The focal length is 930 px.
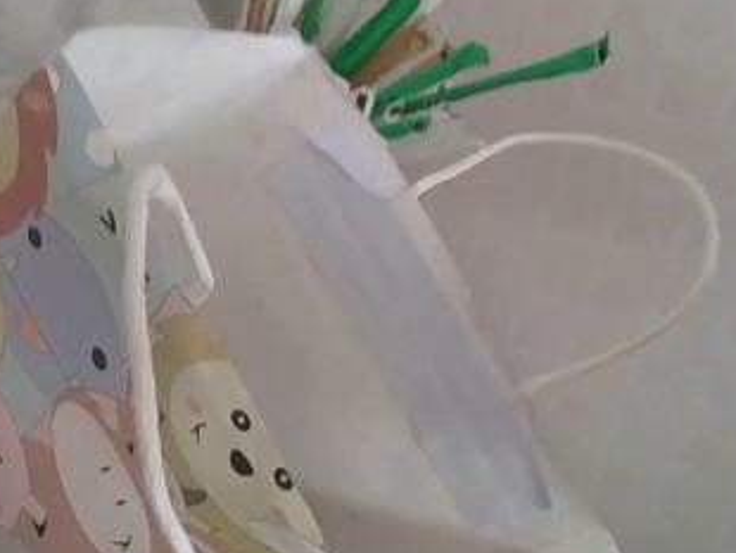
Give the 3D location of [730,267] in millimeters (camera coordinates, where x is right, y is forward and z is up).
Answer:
(251, 653, 7)

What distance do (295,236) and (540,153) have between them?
0.413 m

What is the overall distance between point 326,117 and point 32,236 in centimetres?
11.2

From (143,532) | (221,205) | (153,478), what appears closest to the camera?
(153,478)

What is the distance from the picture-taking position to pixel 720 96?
2.076ft

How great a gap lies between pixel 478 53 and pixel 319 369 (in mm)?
182

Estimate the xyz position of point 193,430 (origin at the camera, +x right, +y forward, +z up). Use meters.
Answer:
(-0.042, 0.224, -0.037)

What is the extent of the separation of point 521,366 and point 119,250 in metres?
0.561

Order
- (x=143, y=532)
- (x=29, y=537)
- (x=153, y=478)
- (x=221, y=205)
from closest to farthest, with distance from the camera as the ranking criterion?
(x=153, y=478), (x=143, y=532), (x=29, y=537), (x=221, y=205)

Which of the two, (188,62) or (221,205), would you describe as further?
(221,205)

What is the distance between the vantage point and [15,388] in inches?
10.06

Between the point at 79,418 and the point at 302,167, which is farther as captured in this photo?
the point at 302,167

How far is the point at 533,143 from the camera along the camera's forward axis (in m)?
0.709

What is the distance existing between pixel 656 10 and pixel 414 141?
0.259 meters

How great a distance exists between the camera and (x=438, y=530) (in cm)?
34.0

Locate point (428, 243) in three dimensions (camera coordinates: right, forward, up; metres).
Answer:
(0.020, 0.314, 0.011)

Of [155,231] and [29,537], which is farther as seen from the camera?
[29,537]

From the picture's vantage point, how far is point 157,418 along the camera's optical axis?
0.226 meters

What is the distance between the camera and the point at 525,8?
0.690m

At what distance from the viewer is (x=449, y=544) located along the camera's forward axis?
339 millimetres

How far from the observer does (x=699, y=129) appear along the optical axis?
2.114 ft

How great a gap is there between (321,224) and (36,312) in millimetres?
112

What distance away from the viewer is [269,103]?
31.5 cm
